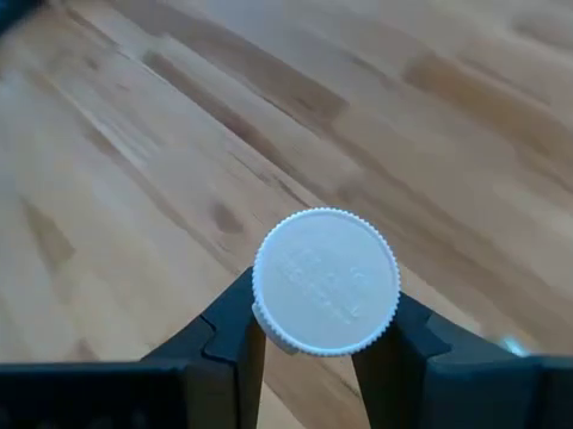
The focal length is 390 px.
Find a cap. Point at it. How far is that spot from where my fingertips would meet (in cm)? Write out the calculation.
Where the fingertips would meet: at (308, 281), depth: about 10.9 cm
Cap: at (326, 269), depth: about 6.7 cm
Ahead = object depth - fingertip depth = 6.7 - 10.9 = -4.2 cm
Right of the fingertips: about -0.1 cm
Down from the fingertips: about -0.9 cm
Straight-line distance = sqrt(ahead^2 + right^2 + down^2) = sqrt((-4.2)^2 + (-0.1)^2 + (-0.9)^2) = 4.3 cm
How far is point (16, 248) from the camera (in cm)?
38.0
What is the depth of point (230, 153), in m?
0.36
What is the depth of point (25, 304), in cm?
35.3
